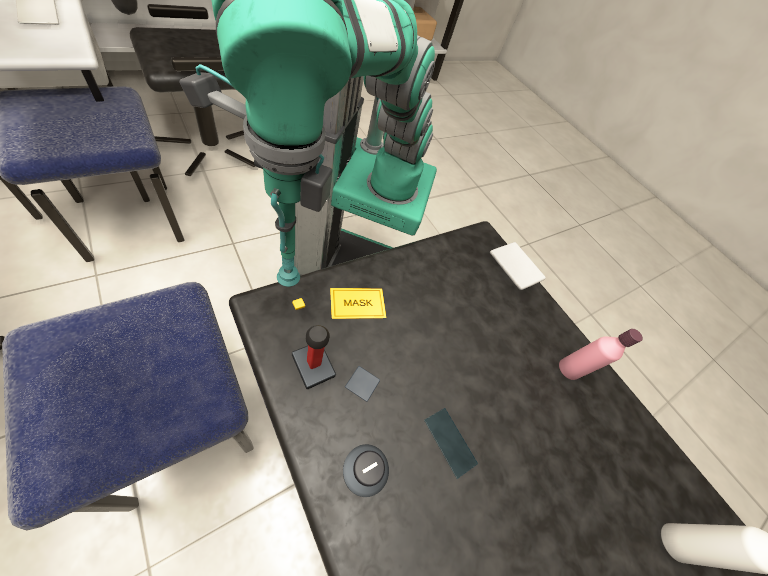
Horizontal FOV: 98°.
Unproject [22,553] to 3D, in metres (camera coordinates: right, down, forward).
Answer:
(-1.097, 0.805, 1.013)

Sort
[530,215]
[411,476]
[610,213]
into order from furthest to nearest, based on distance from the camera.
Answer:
[610,213], [530,215], [411,476]

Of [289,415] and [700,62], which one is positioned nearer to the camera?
[289,415]

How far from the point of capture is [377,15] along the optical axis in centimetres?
33.4

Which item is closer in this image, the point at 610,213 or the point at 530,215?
the point at 530,215

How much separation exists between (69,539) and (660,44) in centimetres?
465.6

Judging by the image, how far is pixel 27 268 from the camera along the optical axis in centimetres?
147.6

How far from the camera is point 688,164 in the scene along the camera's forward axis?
285.0 centimetres

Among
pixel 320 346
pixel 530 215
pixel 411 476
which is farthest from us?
pixel 530 215

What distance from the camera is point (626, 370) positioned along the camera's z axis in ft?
6.282

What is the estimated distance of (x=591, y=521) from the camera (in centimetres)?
70.5

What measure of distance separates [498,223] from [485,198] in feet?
0.828

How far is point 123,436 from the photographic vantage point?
0.776m

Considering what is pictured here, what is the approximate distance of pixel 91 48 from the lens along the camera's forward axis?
1273 millimetres

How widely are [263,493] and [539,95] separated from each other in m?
4.438

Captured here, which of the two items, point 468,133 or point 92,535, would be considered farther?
point 468,133

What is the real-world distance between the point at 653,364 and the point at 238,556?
2.304 metres

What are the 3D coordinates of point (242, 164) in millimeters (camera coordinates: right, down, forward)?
(-901, -786, 2126)

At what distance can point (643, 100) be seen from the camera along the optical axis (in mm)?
2979

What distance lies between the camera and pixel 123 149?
1251 mm

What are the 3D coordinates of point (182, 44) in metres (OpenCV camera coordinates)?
(-1.018, -1.231, 1.688)

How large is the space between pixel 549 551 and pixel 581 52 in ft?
13.711

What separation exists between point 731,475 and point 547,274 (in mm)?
1347
